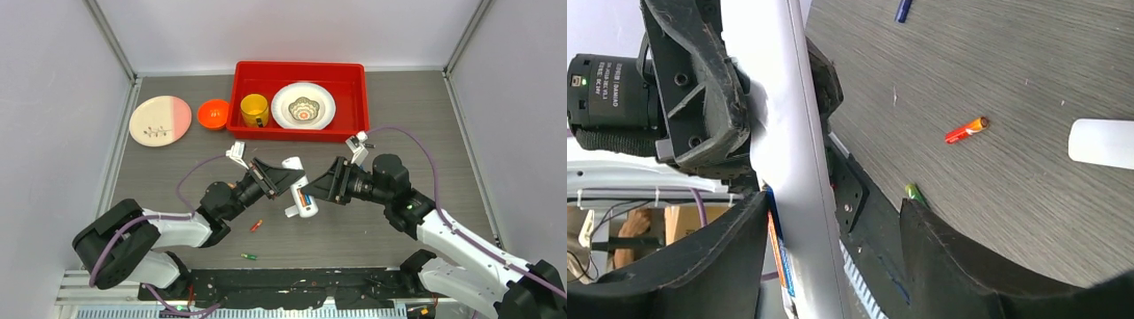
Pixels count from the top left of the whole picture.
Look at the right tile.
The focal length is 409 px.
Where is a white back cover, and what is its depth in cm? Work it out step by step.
Position in the image: (1120, 145)
Endpoints: (1119, 168), (1122, 120)
Span in the image = √((1122 - 1119)² + (168 - 120)²) = 48 px
Physical span ≈ 2.7 cm
Distance = focal length × physical span / span in the image = 409 × 2.7 / 48 = 23.0 cm
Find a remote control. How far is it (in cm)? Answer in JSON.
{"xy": [789, 154], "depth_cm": 12.5}
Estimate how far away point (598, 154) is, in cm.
34.7
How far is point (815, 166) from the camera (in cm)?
12.7
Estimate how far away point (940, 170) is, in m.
0.375
